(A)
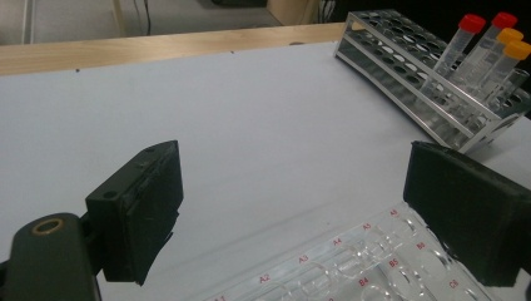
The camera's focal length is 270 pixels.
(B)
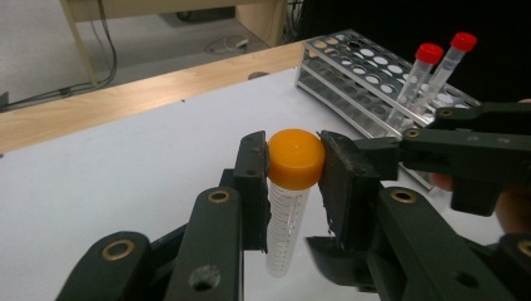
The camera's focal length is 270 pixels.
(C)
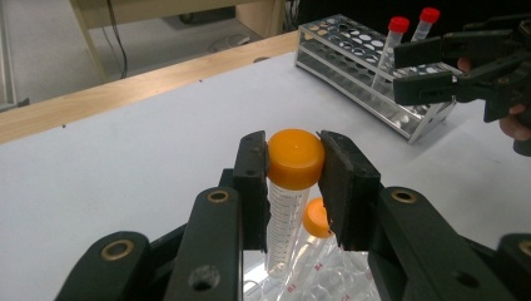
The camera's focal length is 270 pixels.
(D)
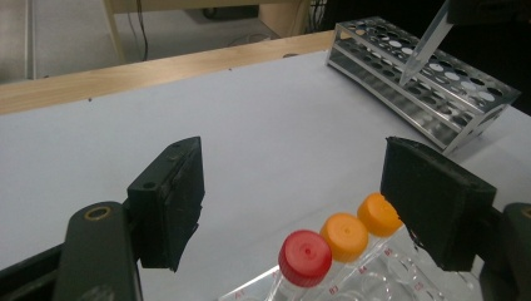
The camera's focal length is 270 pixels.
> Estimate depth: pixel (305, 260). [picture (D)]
Maybe 0.109 metres.
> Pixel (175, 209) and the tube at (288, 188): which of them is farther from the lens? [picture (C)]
Pixel (175, 209), by depth.
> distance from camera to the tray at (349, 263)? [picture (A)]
Approximately 0.150 metres.
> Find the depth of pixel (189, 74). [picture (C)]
Approximately 0.491 metres.
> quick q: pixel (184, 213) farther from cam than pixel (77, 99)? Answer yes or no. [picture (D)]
No
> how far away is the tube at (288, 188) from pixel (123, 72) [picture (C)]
Just about 1.779 metres.
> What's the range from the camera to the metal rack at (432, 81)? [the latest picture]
Approximately 0.337 metres.
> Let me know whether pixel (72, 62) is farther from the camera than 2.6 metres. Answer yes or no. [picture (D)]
No
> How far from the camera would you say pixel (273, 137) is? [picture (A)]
Roughly 0.304 metres.
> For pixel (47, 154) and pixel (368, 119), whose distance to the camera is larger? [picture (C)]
Pixel (368, 119) is deeper.
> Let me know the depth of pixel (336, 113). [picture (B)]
0.391 metres, roughly.
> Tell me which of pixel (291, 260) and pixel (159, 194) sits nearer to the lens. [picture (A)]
The closer one is pixel (159, 194).
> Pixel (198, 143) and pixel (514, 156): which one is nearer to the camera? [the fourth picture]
Pixel (198, 143).
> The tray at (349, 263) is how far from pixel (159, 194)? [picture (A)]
Roughly 0.117 metres.
